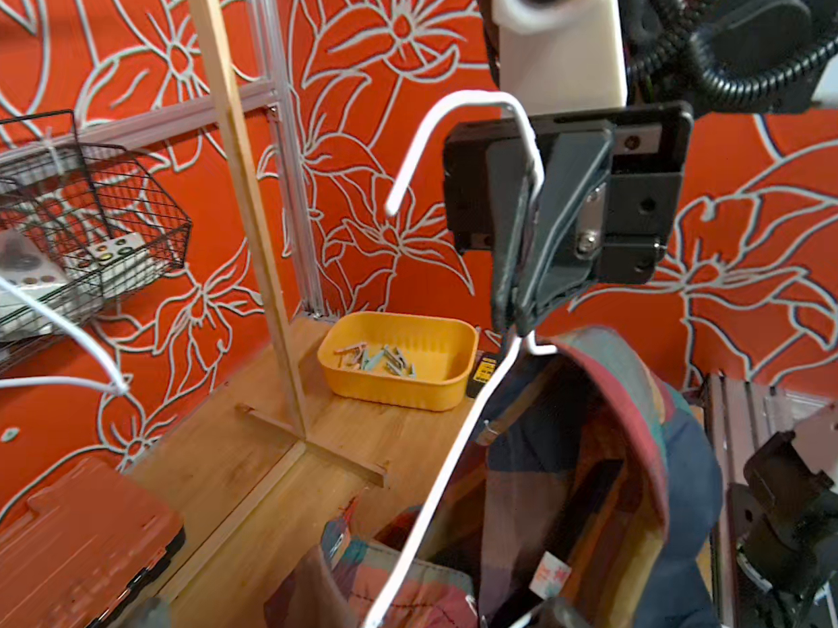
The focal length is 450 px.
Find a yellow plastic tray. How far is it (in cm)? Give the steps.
Pixel: (437, 340)
Opposite edges: (319, 347), (470, 368)
Span in the image = sqrt((470 - 319)^2 + (368 - 347)^2) = 152 px
True span ≈ 25.1 cm
Depth = focal length * true span / span in the image = 450 * 25.1 / 152 = 74.3 cm
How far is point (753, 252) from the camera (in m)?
0.59
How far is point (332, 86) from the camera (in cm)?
76.0
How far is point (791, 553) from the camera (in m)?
0.39
